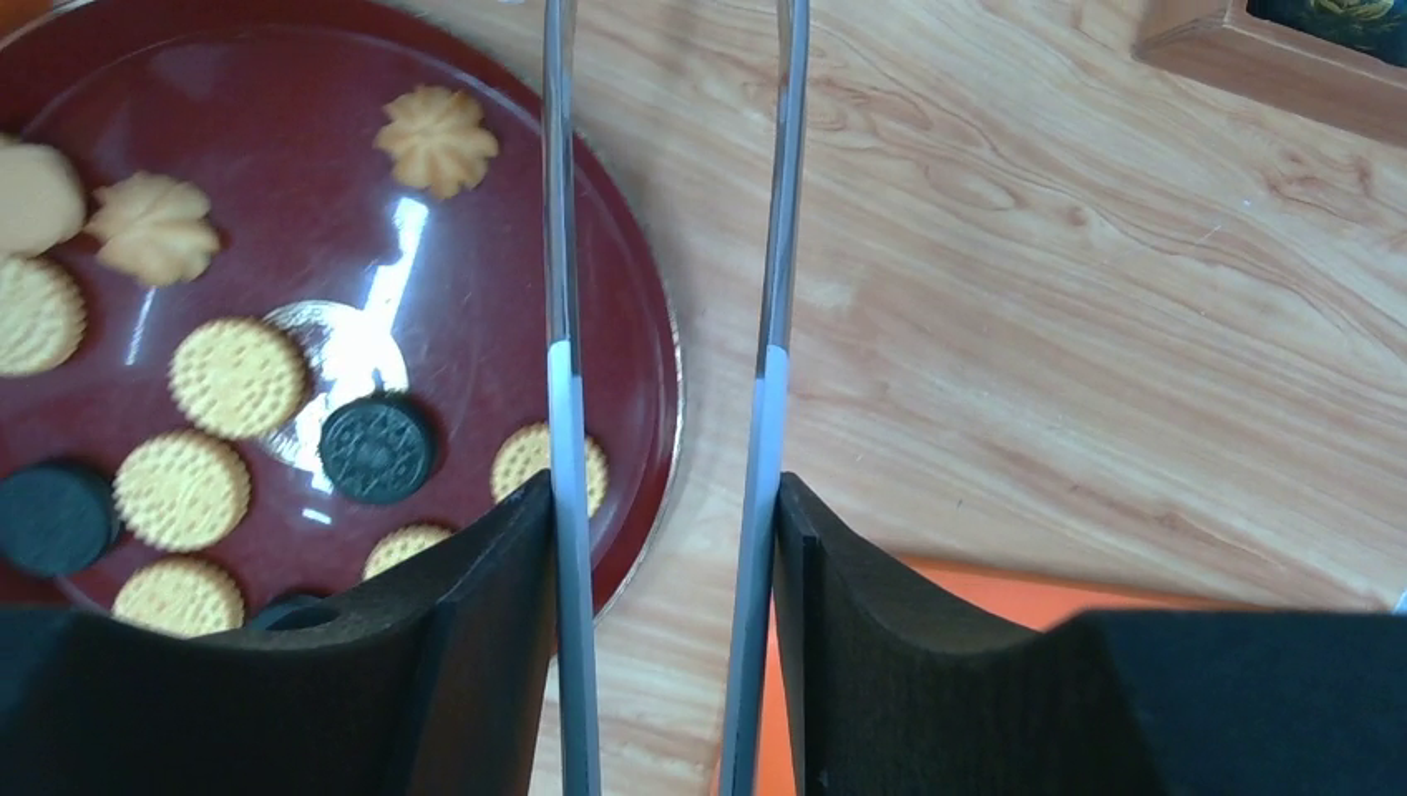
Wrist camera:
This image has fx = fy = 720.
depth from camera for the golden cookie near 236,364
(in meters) Approx. 0.281 m.
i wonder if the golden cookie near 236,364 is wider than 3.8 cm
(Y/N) Y.
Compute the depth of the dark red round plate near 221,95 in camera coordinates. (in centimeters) Approx. 27.1 cm.
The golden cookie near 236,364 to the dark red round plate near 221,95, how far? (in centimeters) Approx. 10.3 cm.
